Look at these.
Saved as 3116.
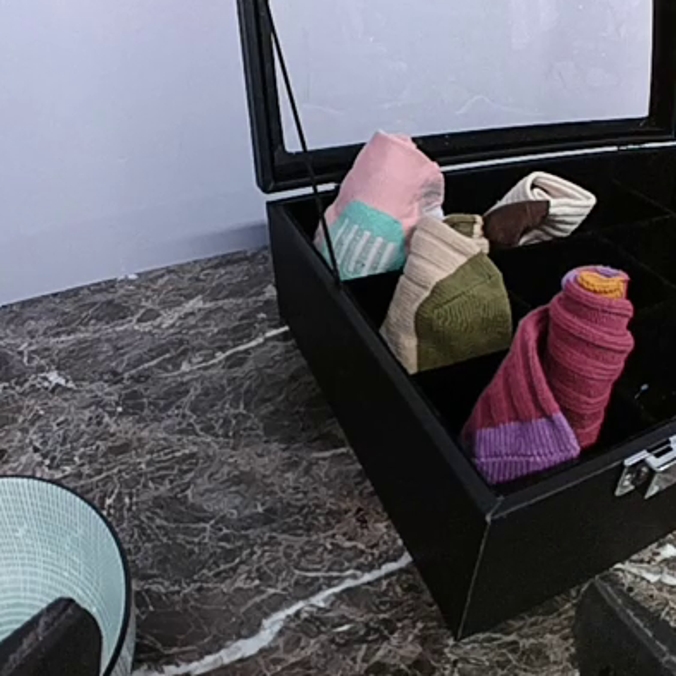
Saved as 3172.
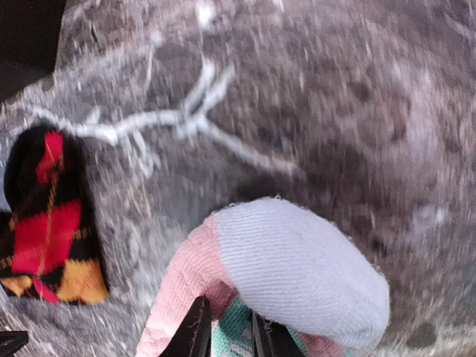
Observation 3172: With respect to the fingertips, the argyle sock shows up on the left side of the frame.
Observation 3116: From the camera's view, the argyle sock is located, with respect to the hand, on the right.
